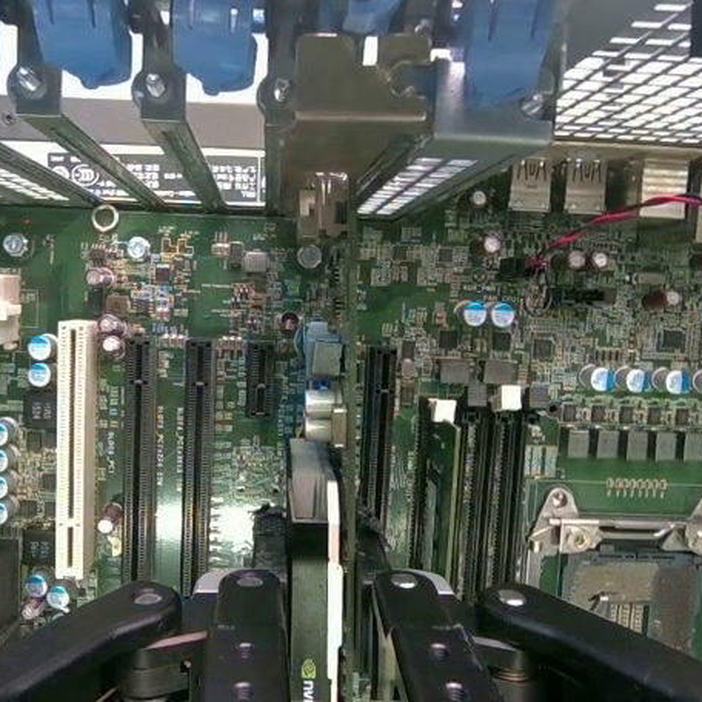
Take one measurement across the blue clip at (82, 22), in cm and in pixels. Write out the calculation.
Actual size ~ 1.3 cm
Edges: (36, 30), (126, 16)
Apparent size = sqrt((126 - 36)**2 + (30 - 16)**2) = 91 px
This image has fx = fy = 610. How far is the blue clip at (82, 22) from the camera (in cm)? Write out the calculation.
Distance = focal length * actual size / apparent size = 610 * 1.3 / 91 = 8.7 cm
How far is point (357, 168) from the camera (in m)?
0.135
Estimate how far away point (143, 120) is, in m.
0.100
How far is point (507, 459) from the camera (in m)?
0.211
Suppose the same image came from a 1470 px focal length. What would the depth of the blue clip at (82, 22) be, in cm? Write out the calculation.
Distance = focal length * actual size / apparent size = 1470 * 1.3 / 91 = 21.0 cm
